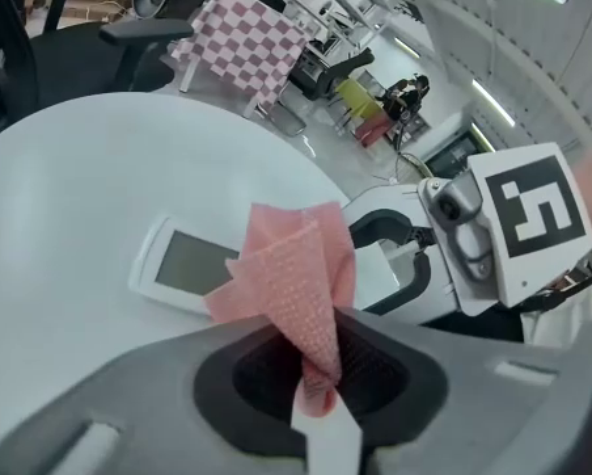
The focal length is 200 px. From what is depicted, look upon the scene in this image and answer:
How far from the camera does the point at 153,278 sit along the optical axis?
0.383 feet

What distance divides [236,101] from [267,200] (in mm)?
1611

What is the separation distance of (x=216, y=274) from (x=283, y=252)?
0.289 feet

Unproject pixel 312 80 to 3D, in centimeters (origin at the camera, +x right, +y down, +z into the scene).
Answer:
(11.0, -124.5, 129.0)

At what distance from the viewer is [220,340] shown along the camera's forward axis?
0.07 metres

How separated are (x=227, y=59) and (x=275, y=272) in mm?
1417

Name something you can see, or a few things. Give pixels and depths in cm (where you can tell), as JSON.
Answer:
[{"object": "round white table", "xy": [41, 210]}, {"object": "pink cloth", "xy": [288, 277], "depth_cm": 8.0}]

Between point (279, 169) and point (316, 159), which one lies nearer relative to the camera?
point (279, 169)

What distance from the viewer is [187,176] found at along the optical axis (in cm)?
16.1

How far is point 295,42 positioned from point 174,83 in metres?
0.85

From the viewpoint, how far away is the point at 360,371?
0.08 metres

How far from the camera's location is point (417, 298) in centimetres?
11.7

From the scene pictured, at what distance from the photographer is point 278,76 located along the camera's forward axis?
1039 millimetres

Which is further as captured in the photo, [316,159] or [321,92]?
[316,159]

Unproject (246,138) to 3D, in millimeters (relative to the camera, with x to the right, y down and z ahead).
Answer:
(-64, -123, 229)

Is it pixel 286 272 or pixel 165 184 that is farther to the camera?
pixel 165 184

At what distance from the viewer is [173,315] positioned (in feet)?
0.38

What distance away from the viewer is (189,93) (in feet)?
3.55
